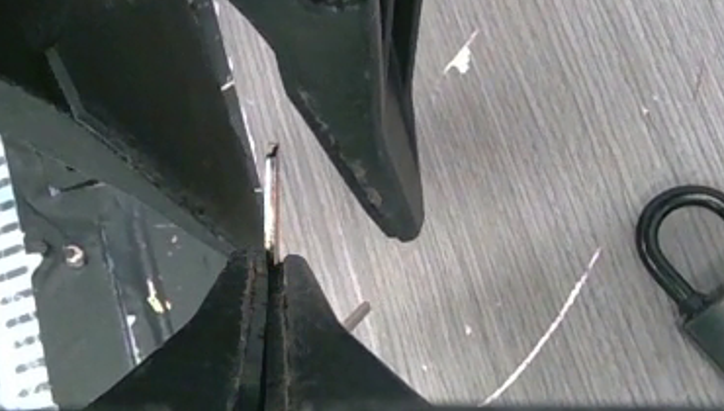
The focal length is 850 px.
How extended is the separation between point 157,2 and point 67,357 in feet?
0.849

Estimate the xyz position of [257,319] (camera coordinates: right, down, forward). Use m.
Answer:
(-0.013, 0.014, 0.107)

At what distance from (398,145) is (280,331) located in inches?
2.22

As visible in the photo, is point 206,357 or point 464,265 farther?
point 464,265

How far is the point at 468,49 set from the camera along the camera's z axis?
366 mm

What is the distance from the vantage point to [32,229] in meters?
0.383

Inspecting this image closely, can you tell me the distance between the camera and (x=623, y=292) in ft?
1.120

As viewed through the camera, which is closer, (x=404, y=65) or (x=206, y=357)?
(x=206, y=357)

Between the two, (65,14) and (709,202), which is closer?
(65,14)

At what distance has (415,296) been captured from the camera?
1.164ft

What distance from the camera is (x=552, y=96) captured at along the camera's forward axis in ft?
1.172

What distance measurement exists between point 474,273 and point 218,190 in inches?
8.04

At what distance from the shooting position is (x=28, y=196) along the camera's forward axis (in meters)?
0.385

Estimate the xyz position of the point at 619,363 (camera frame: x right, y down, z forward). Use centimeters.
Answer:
(9.8, 6.0, 33.8)

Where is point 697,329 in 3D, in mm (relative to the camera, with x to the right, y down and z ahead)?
(118, 44, 314)

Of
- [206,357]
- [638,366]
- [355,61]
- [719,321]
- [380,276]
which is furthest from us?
[380,276]

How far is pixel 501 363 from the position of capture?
0.345 m

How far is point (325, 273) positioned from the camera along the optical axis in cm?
36.3

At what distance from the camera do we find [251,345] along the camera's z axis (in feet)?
0.322

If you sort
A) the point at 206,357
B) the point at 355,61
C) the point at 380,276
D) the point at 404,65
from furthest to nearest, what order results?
the point at 380,276 → the point at 404,65 → the point at 355,61 → the point at 206,357

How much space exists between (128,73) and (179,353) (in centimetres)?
6.2

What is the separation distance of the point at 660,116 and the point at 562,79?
0.041 meters

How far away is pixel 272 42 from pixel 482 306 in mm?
252
